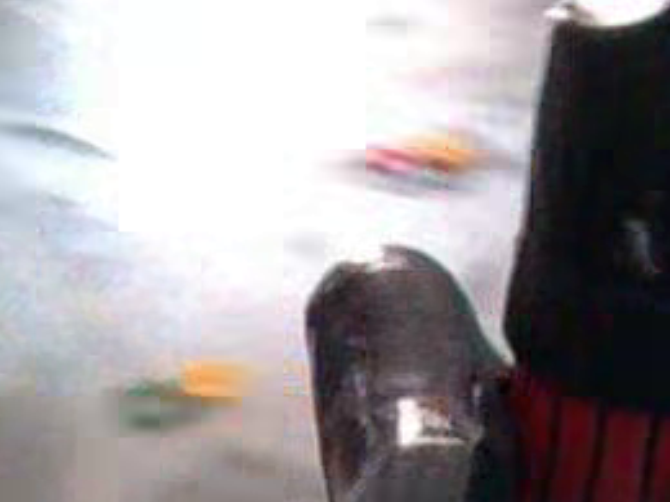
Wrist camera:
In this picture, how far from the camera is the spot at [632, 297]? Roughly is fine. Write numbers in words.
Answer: seven centimetres
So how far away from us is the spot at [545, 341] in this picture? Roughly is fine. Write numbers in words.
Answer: eight centimetres
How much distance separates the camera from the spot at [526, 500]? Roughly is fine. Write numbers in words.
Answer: nine centimetres
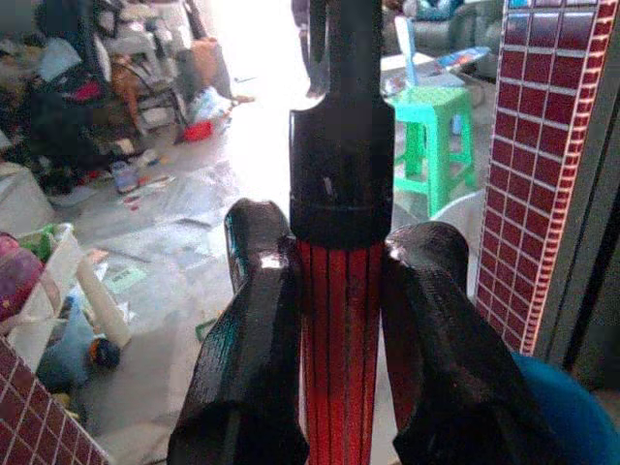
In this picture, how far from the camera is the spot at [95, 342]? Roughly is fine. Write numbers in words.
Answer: one hundred eight centimetres
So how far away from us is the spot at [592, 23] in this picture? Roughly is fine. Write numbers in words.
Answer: forty-eight centimetres
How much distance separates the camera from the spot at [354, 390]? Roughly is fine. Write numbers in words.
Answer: ten centimetres
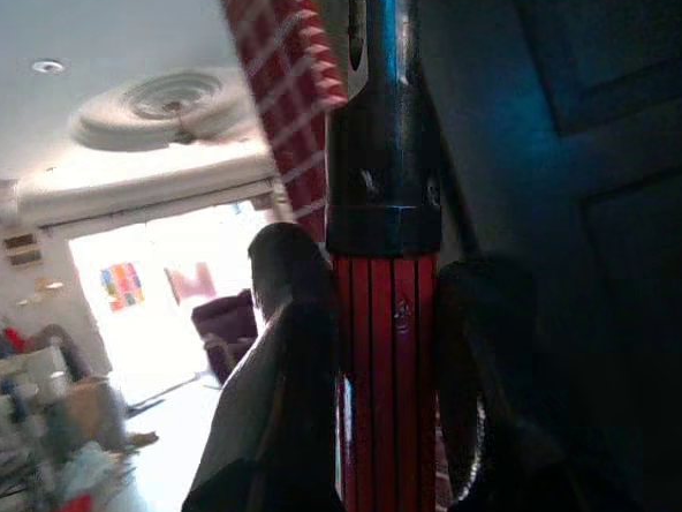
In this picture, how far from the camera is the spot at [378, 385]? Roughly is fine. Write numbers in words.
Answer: nine centimetres
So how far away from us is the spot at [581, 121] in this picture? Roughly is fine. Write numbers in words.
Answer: fifty-one centimetres
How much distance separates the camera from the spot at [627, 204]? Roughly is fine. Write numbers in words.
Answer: fifty centimetres
